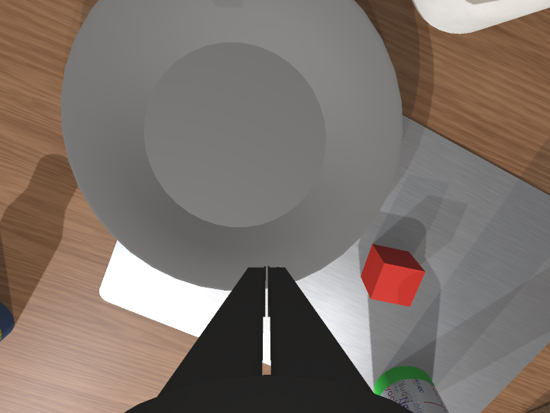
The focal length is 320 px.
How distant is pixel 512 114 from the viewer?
0.764ft

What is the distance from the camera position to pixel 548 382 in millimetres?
317

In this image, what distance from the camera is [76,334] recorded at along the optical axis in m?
0.30

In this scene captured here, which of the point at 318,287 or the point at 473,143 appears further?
the point at 318,287

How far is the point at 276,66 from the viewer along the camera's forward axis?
0.22 m

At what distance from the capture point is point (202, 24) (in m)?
0.21

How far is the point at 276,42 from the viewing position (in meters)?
0.21

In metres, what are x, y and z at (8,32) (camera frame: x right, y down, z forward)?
(-0.184, -0.120, 0.219)

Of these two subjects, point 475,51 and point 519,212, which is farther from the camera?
point 519,212

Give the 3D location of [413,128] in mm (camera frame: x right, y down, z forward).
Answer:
(103, -58, 236)

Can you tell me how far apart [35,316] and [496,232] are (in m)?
0.42

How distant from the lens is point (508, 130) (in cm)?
23.7

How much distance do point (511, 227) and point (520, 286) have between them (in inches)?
2.37

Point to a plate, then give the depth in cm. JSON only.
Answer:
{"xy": [231, 131], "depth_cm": 23.4}

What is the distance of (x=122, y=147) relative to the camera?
0.768 feet

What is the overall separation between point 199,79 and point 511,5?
18.1 cm

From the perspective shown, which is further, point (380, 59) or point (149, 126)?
point (149, 126)

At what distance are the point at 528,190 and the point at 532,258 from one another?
0.205 ft

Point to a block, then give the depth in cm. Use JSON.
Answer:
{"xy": [392, 275], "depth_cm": 24.1}
